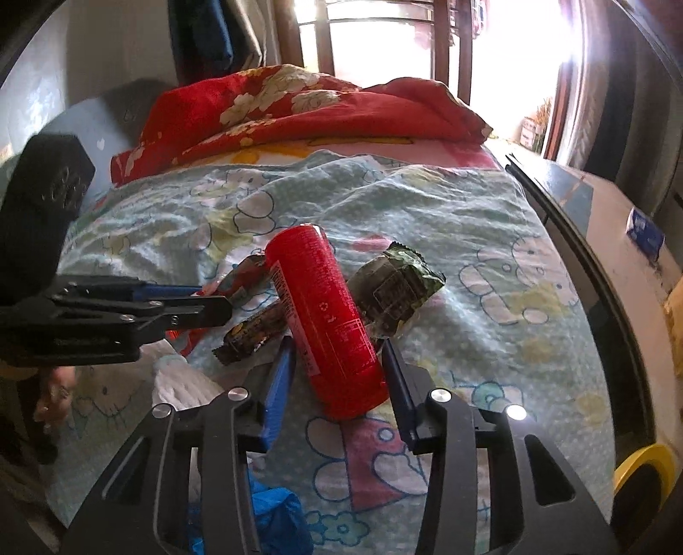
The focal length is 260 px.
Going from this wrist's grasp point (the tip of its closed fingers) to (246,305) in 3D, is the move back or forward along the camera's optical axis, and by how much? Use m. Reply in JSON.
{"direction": "forward", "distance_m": 0.036}

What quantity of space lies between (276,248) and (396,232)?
11.0cm

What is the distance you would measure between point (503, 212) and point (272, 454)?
0.872ft

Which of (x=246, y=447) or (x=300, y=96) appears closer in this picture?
(x=246, y=447)

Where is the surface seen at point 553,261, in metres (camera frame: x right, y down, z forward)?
(0.188, -0.017, 0.173)

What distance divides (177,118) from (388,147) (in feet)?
1.416

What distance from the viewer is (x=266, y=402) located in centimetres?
7.5

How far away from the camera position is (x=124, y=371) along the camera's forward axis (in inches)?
5.15

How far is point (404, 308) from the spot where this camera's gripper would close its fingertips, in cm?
4.4

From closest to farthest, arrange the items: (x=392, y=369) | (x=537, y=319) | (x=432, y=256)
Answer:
(x=392, y=369), (x=537, y=319), (x=432, y=256)

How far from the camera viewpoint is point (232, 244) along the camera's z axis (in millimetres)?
204

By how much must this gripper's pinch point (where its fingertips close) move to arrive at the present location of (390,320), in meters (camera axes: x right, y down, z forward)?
(0.027, -0.014, 0.015)

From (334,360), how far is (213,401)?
53 millimetres

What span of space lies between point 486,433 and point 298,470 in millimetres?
86

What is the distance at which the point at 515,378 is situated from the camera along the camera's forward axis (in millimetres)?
117

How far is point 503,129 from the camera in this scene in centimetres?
196.4

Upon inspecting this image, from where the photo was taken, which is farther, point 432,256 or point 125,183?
point 125,183

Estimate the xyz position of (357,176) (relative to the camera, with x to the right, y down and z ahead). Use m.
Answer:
(0.018, -0.104, 0.248)

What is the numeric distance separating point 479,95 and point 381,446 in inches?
102.82

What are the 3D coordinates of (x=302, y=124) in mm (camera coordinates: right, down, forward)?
(-61, -252, 365)

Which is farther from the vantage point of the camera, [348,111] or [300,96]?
[300,96]

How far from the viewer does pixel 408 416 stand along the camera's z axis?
71 millimetres

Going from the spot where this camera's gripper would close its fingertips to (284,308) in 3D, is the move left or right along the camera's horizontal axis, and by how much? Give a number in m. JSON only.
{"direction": "left", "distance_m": 0.027}

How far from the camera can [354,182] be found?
0.803 feet

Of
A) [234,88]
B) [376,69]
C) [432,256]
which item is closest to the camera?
[432,256]

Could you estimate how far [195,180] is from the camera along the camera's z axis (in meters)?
0.319

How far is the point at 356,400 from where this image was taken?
4.10 inches
